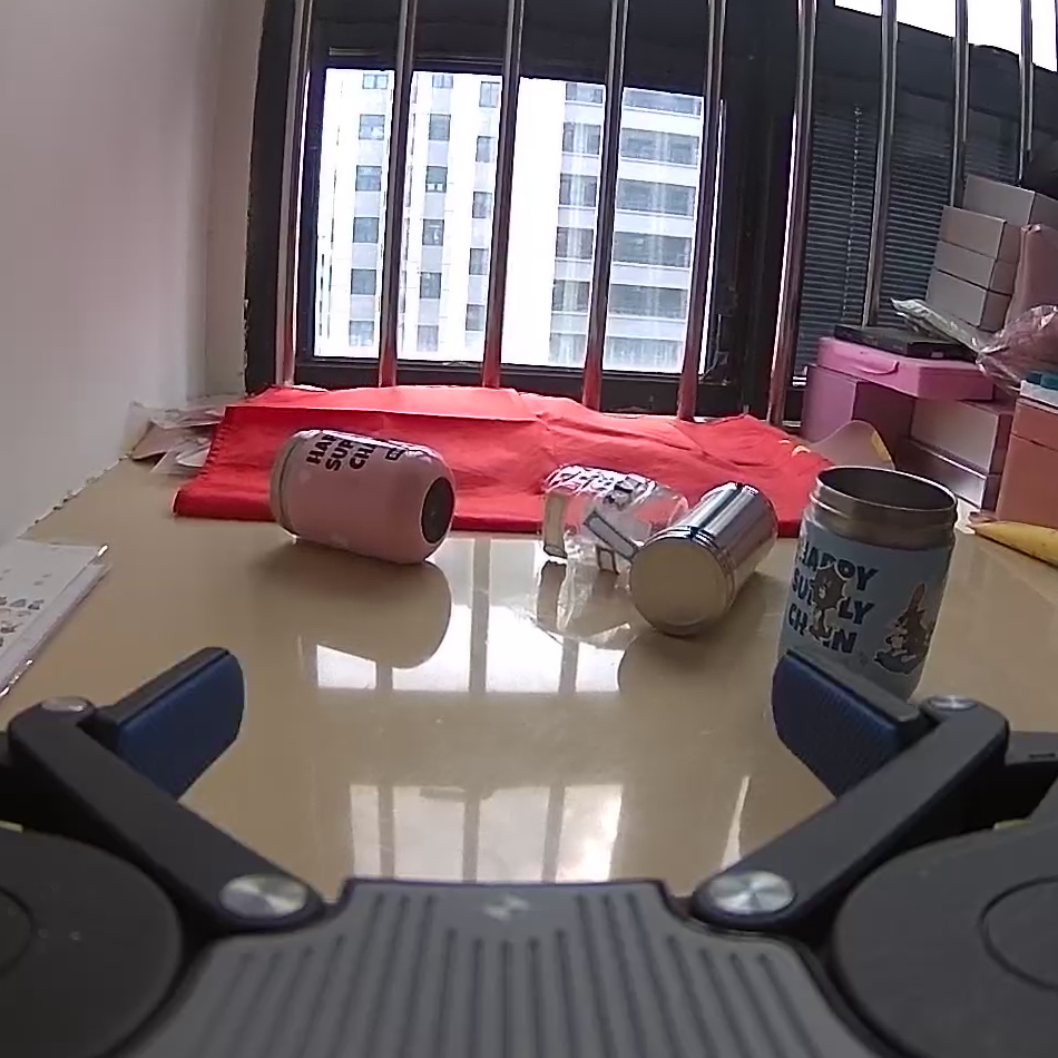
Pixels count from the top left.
Operator: Suppose the photo fades out column by column, beginning on the left. Is the light blue printed cup gone before the middle of the picture?
Robot: no
Operator: Reading the photo right to left like a line of Arabic text, do you come to the light blue printed cup before or after the photo's centre?
Robot: before
